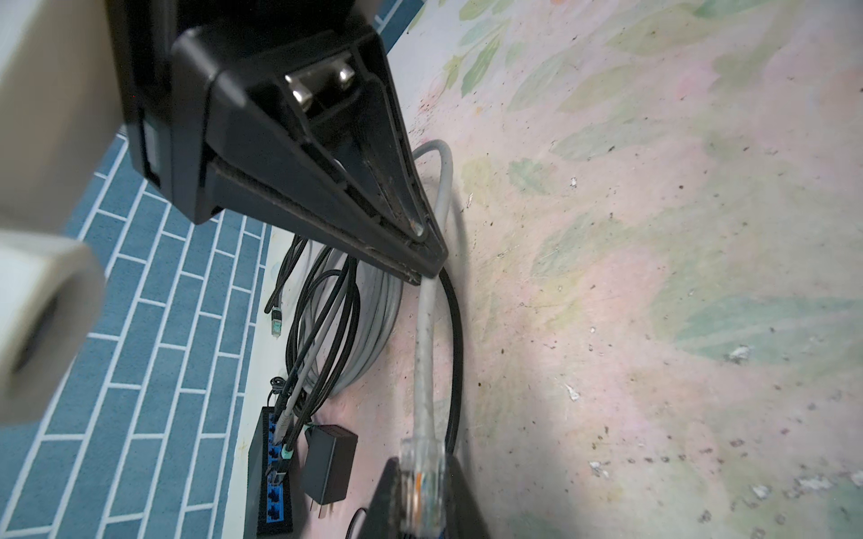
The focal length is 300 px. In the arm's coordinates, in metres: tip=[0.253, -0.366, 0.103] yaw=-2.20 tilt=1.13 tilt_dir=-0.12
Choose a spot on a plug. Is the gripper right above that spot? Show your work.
Plug: at (423, 459)
Where the gripper would land: (547, 460)
Gap right in the image: about 0.008 m, after correcting for the viewing angle (in raw pixels, the point is left of the landing spot)
Gap up in the image: about 0.003 m
Image right, in the arm's axes = (cos(yaw), sin(yaw)) = (cos(-2.20), sin(-2.20)) = (-0.589, -0.808)
Image up, in the arm's axes = (-sin(yaw), cos(yaw)) = (0.808, -0.589)
Move = gap right * image right + gap up * image up = 0.008 * (-0.589, -0.808) + 0.003 * (0.808, -0.589) = (-0.002, -0.008) m
New position = tip + move = (0.253, -0.366) + (-0.002, -0.008) = (0.251, -0.374) m
Length of the move = sqrt((-0.002)^2 + (-0.008)^2) = 0.008 m
Lined up (within 0.02 m)? 0.008 < 0.02, so yes
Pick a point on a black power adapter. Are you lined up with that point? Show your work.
Black power adapter: at (329, 461)
Where the gripper would land: (547, 460)
Gap right in the image: about -0.169 m
Gap up in the image: about -0.003 m
Image right, in the arm's axes = (cos(yaw), sin(yaw)) = (cos(-2.20), sin(-2.20)) = (-0.589, -0.808)
Image up, in the arm's axes = (-sin(yaw), cos(yaw)) = (0.808, -0.589)
Move = gap right * image right + gap up * image up = -0.169 * (-0.589, -0.808) + (-0.003) * (0.808, -0.589) = (0.097, 0.138) m
New position = tip + move = (0.253, -0.366) + (0.097, 0.138) = (0.350, -0.228) m
Length of the move = sqrt(0.097^2 + 0.138^2) = 0.169 m
Lined up (within 0.02 m)? 0.169 >= 0.02, so no
